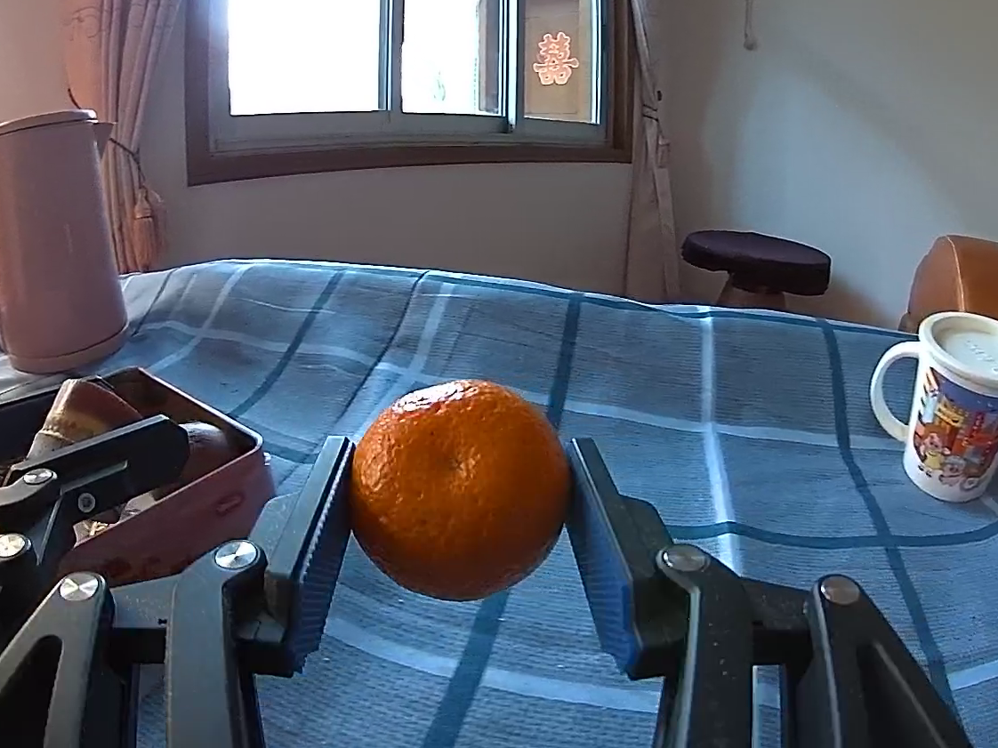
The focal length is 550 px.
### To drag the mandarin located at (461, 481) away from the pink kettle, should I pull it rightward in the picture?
yes

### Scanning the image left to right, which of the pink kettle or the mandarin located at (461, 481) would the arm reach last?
the mandarin

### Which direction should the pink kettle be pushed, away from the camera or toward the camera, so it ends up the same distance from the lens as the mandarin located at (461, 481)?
toward the camera

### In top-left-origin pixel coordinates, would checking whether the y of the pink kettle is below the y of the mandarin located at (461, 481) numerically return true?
yes

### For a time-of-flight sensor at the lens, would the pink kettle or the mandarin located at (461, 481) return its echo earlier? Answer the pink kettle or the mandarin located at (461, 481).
the mandarin

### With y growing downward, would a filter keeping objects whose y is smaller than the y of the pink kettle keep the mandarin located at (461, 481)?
no

